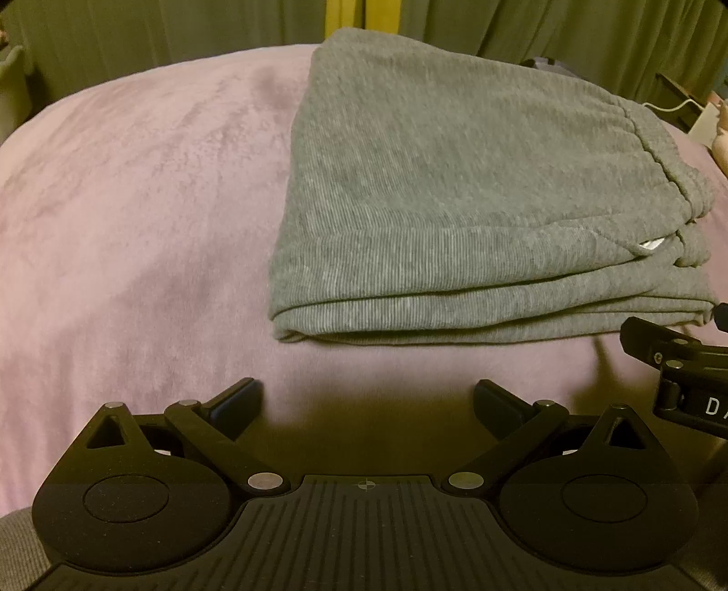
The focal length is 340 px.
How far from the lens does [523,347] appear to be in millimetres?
159

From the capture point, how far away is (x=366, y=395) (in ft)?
0.480

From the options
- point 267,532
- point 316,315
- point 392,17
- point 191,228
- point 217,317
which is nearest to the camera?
point 267,532

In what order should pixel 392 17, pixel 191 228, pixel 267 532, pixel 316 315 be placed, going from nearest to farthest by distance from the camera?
pixel 267 532 < pixel 316 315 < pixel 191 228 < pixel 392 17

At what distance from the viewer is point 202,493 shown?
0.053m

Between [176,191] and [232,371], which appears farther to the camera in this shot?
[176,191]

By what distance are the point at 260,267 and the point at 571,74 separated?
1231 millimetres

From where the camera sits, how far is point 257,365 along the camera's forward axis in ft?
0.489

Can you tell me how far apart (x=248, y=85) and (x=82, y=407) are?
304mm

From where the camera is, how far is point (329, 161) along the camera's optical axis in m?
0.150

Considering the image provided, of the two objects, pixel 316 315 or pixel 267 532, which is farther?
pixel 316 315

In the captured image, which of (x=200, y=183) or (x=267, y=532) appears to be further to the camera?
(x=200, y=183)

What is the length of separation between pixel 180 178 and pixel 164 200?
0.072ft

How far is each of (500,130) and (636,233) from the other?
0.110m

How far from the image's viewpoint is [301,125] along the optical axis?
164mm

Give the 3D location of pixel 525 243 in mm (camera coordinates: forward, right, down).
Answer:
(129, 68, -23)

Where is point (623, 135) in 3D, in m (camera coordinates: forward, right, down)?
(0.176, 0.197, -0.124)

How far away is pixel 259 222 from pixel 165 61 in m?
1.145

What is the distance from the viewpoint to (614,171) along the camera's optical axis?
16.3cm

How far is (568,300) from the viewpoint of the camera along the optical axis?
132 mm

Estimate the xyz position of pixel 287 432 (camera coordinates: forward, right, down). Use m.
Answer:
(0.136, -0.032, 0.058)

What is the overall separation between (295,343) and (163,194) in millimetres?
144

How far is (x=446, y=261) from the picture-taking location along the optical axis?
4.96 inches
